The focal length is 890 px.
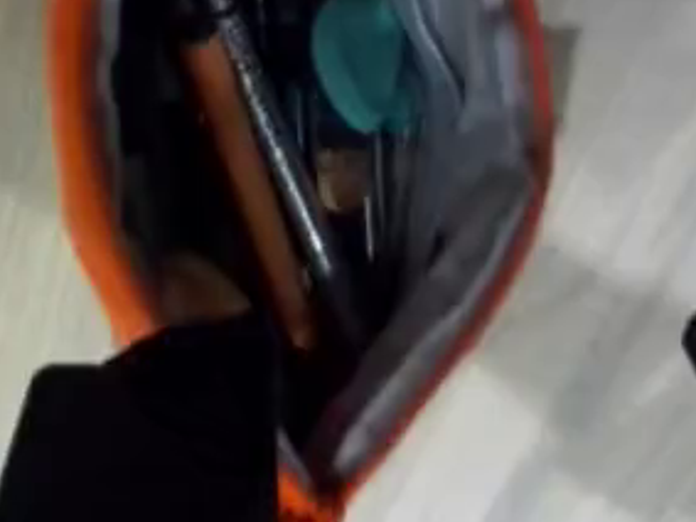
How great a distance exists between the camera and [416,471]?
1.263 ft

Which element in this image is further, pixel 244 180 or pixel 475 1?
pixel 244 180

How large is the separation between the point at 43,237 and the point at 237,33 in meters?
0.106

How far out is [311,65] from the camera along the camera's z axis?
0.796 feet

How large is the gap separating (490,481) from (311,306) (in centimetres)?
16.6

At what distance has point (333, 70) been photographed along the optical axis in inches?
9.34

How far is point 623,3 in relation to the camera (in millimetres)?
301

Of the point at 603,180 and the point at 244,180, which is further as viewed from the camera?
the point at 603,180

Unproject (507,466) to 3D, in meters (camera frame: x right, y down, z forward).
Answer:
(0.069, 0.090, 0.397)

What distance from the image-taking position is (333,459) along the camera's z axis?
25.3 cm

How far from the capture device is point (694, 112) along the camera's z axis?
0.331 meters

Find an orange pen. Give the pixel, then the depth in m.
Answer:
(237, 183), 0.246 m

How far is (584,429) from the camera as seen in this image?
0.398 meters

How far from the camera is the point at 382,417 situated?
24.5cm

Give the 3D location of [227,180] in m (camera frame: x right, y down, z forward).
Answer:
(-0.034, -0.022, 0.247)

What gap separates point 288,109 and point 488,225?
65 millimetres

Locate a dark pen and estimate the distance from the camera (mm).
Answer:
(286, 158), 250 mm

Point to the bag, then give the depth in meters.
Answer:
(87,183), 0.196 meters

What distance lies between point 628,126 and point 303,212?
135 mm

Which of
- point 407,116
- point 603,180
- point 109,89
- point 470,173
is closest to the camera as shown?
point 109,89
